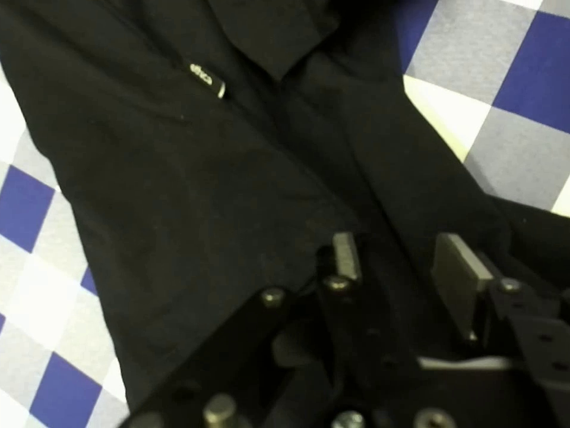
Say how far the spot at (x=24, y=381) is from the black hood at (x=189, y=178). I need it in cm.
17.2 centimetres.
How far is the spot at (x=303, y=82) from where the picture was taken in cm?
20.2 centimetres.
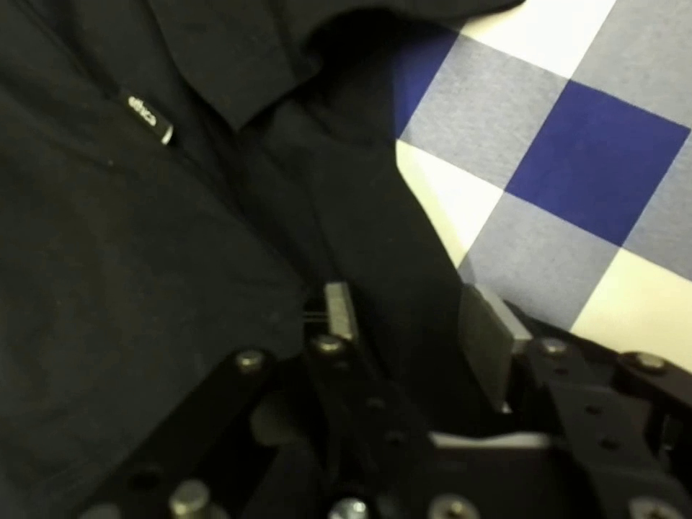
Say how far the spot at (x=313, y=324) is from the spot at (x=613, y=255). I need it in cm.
9.8 centimetres.
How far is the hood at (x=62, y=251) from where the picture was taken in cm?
20.0 centimetres.
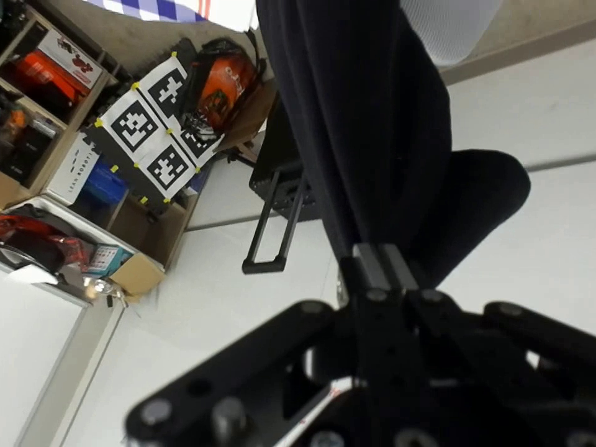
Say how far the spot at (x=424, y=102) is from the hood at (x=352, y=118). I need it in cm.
4.0 centimetres.
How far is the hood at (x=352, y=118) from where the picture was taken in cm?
17.7 centimetres.
